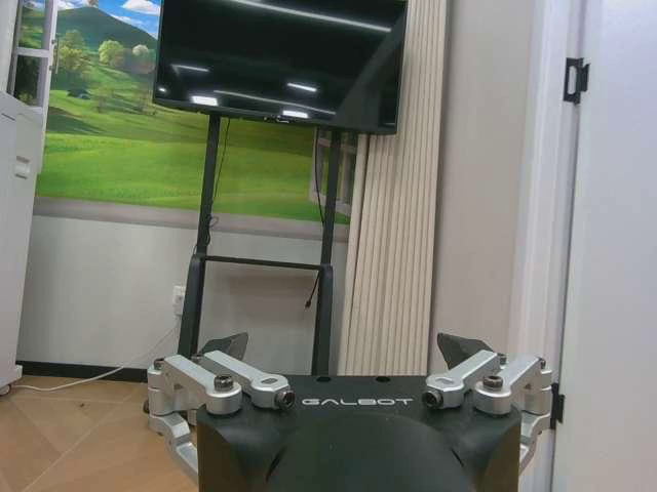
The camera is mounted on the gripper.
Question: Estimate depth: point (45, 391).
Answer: Point (45, 391) sits about 1.58 metres away.

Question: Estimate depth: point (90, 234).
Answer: Point (90, 234) sits about 1.75 metres away.

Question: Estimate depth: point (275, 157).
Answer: Point (275, 157) sits about 1.82 metres away.

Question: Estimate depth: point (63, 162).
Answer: Point (63, 162) sits about 1.74 metres away.

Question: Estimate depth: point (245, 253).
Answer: Point (245, 253) sits about 1.81 metres away.

